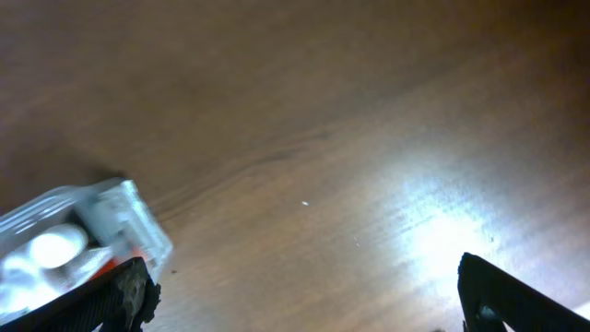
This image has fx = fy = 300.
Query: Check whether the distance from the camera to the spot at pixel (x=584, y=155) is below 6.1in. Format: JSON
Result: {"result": false}
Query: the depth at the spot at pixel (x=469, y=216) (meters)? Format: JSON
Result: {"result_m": 0.373}
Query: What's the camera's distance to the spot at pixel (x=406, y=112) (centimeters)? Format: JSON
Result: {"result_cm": 34.4}
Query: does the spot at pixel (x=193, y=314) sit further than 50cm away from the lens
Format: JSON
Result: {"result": false}
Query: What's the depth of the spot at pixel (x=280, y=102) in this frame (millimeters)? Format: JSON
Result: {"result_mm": 333}
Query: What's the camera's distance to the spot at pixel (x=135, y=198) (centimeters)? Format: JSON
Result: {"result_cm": 33.0}
